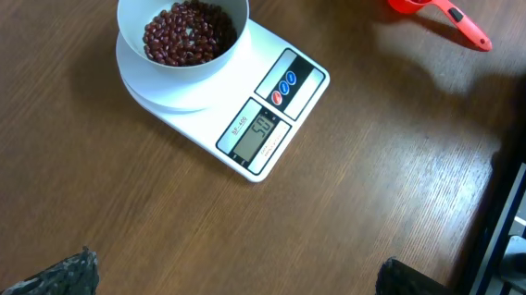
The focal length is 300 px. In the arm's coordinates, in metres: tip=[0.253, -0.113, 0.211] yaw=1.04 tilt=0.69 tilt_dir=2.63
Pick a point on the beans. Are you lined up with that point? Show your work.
Beans: at (188, 33)
Where the gripper would land if lowered vertically: (243, 248)
Offset right in the picture ≈ -0.060 m
Offset up in the picture ≈ 0.217 m
Picture right, in the arm's axes = (cos(yaw), sin(yaw)) = (cos(1.04), sin(1.04)) = (0.506, 0.862)
Picture up, in the arm's axes = (-sin(yaw), cos(yaw)) = (-0.862, 0.506)
Move = offset right × picture right + offset up × picture up = -0.060 × (0.506, 0.862) + 0.217 × (-0.862, 0.506) = (-0.217, 0.058) m
Goal = tip + move = (0.253, -0.113) + (-0.217, 0.058) = (0.036, -0.055) m
Length of the move = √((-0.217)² + 0.058²) = 0.225 m
Lined up (within 0.02 m)? 0.225 ≥ 0.02, so no
